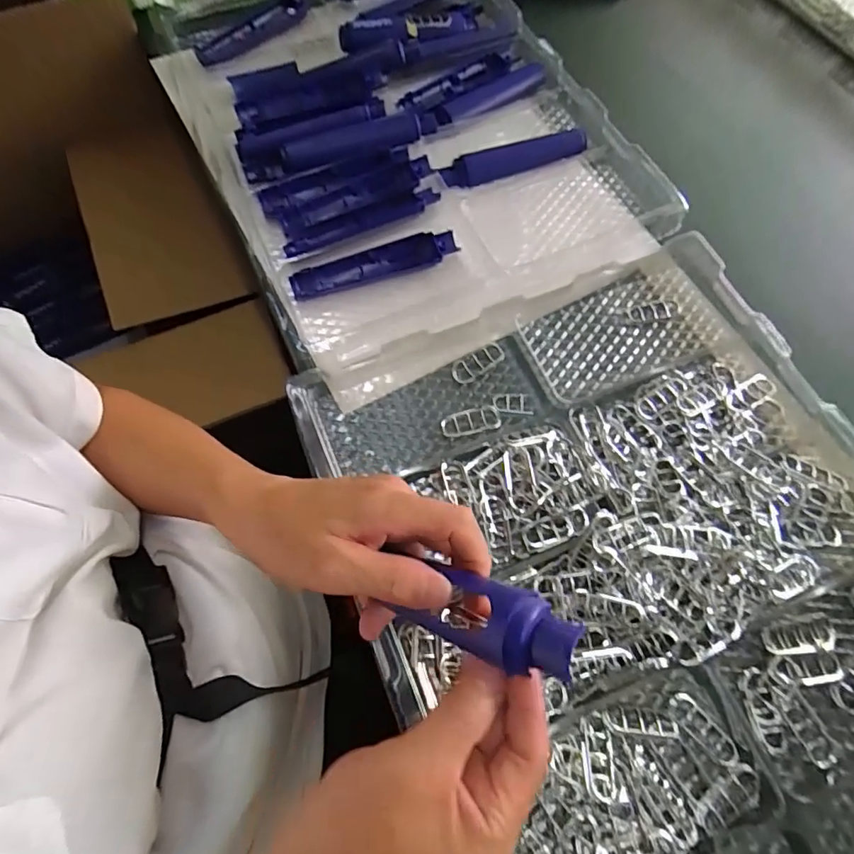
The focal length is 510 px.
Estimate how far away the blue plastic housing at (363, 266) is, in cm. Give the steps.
Edges: (290, 286), (455, 243)
Actual size ≈ 17.0 cm
Size in the image = √((455 - 290)² + (286 - 243)²) = 171 px
Distance from the camera = focal length × actual size / size in the image = 510 × 17.0 / 171 = 50.7 cm
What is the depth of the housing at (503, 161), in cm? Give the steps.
Edges: (441, 178), (586, 142)
Actual size ≈ 16.6 cm
Size in the image = √((586 - 441)² + (178 - 142)²) = 149 px
Distance from the camera = focal length × actual size / size in the image = 510 × 16.6 / 149 = 56.8 cm
